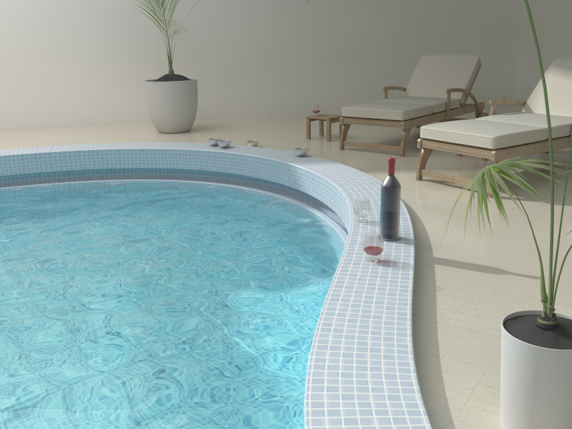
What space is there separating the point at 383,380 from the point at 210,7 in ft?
24.1

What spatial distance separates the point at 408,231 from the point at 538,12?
23.2 ft

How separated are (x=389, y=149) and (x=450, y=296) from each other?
11.0ft

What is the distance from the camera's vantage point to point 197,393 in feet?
8.16

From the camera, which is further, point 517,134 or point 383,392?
point 517,134

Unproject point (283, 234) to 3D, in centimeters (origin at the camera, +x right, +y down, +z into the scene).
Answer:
(-2, 15, 446)

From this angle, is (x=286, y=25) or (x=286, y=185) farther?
(x=286, y=25)

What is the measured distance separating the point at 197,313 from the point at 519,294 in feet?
5.18

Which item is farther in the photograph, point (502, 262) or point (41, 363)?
point (502, 262)

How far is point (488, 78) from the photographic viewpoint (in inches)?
376

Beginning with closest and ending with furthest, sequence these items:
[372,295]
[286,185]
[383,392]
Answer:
1. [383,392]
2. [372,295]
3. [286,185]

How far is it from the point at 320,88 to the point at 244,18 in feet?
4.84

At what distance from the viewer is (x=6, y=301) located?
11.2ft

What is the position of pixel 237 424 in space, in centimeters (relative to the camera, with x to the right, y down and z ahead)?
(-18, 78, 228)

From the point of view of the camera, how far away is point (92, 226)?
4757 mm

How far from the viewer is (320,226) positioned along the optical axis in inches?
182

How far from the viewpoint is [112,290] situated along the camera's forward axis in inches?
139

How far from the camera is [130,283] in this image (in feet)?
11.9

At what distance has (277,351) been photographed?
281 cm

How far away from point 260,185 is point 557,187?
101 inches

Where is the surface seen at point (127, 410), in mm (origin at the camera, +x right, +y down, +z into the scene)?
(-619, 766, 2378)

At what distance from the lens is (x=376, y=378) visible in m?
1.95

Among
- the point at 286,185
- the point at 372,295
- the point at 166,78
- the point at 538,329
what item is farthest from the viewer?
the point at 166,78
